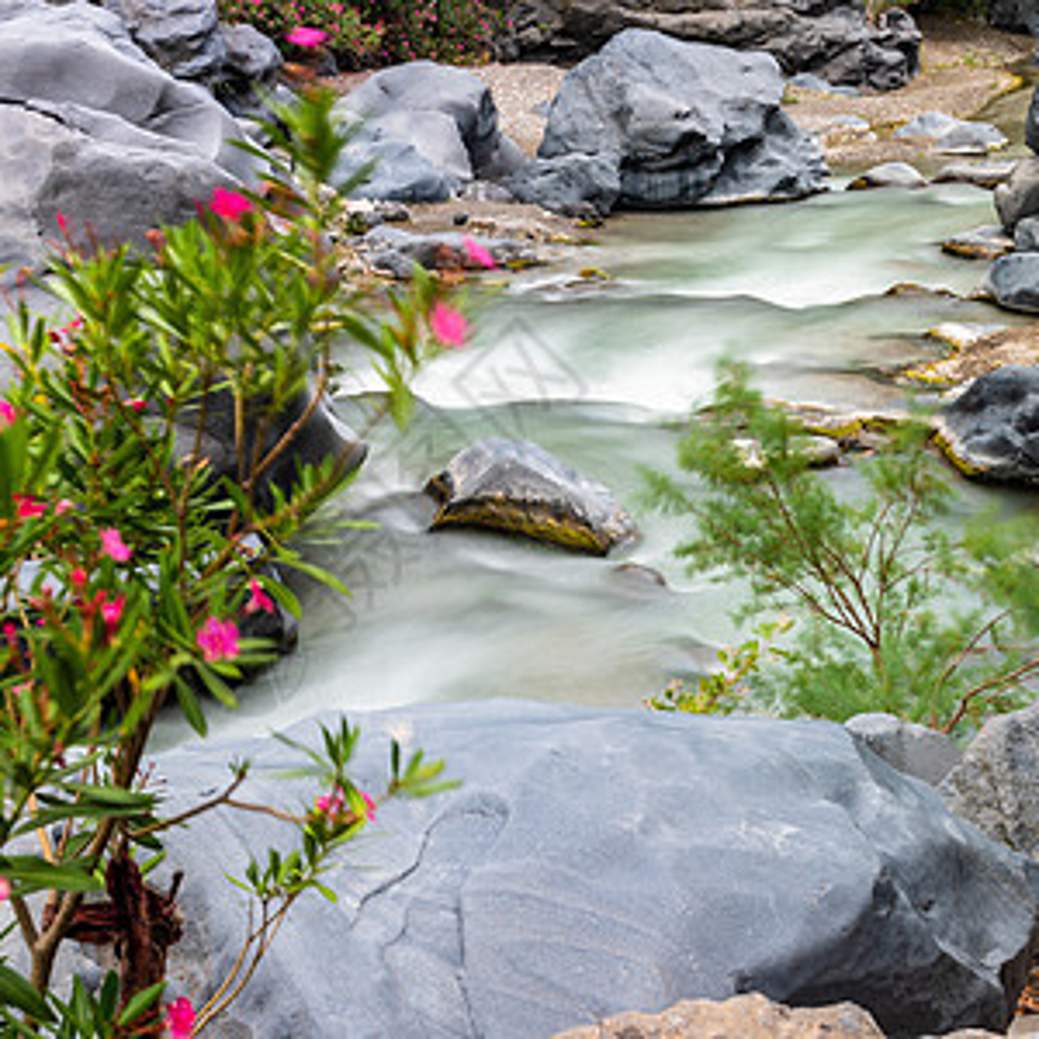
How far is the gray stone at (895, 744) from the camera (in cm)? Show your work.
Edges: (846, 720), (953, 768)
Physical span ≈ 35.8 cm
Span in pixels = √((953 − 846)² + (768 − 720)²) = 117 px
Focal length ≈ 1140 px
Distance = focal length × physical span ÷ span in pixels = 1140 × 35.8 ÷ 117 = 348.8 cm
